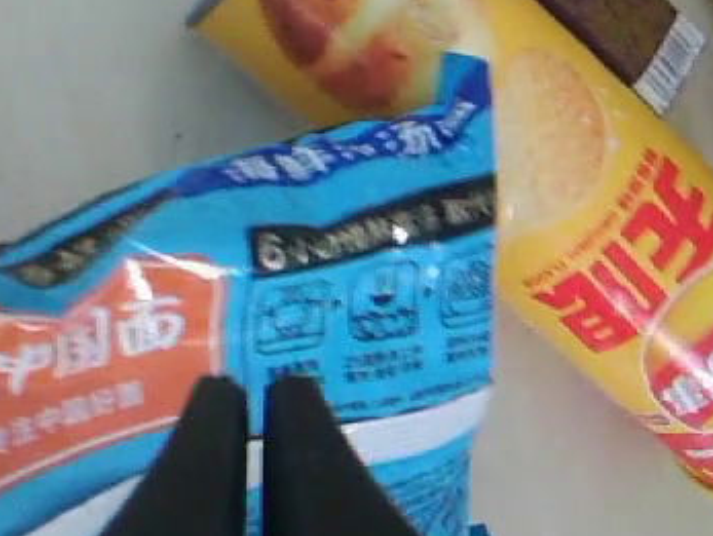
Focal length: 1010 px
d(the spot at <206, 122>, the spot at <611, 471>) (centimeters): 16.9
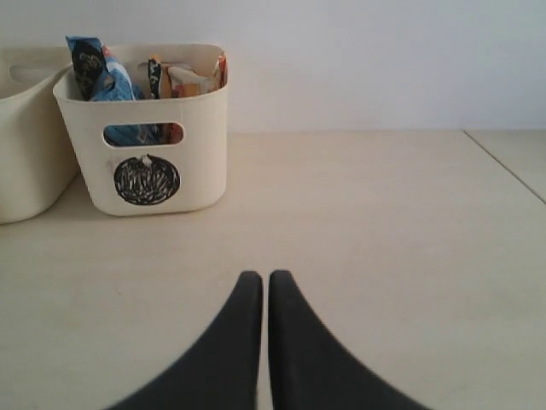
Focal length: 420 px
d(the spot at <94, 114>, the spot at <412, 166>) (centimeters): 41.2
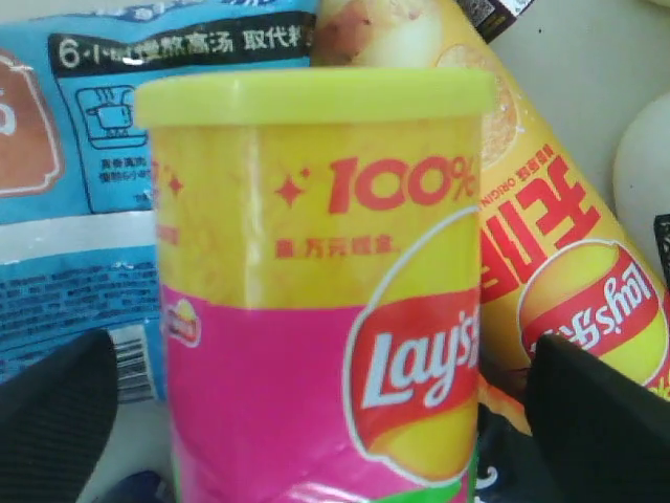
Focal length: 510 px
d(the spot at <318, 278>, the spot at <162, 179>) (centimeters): 3.2
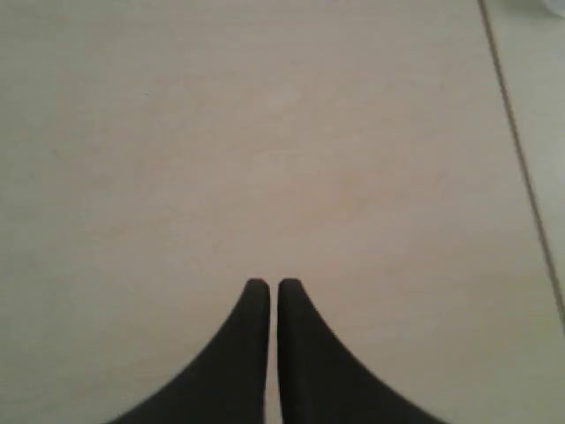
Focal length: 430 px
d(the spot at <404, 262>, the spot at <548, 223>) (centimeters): 11.6
